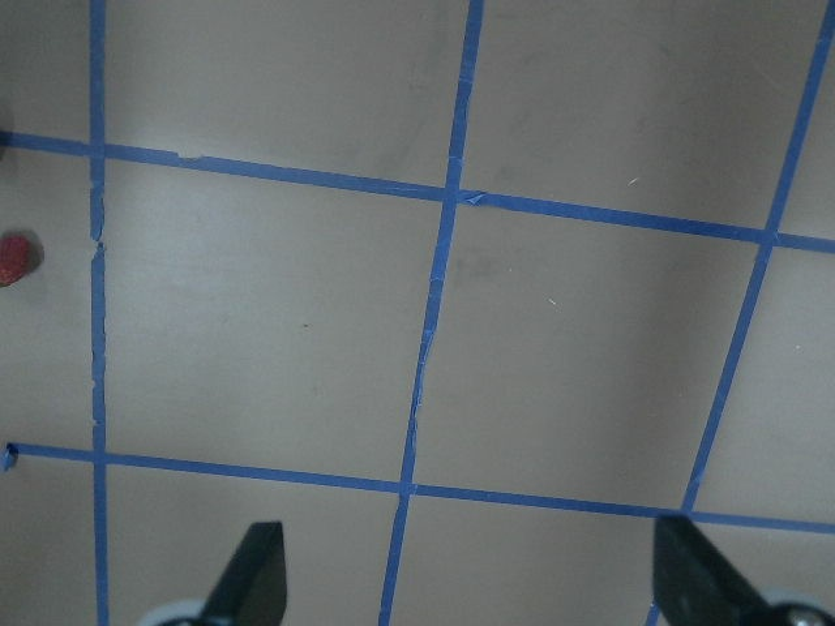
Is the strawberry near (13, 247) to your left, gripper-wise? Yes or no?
Yes.

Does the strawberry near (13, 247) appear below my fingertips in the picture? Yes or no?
No.

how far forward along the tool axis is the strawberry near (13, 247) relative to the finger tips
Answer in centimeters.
25.8 cm.

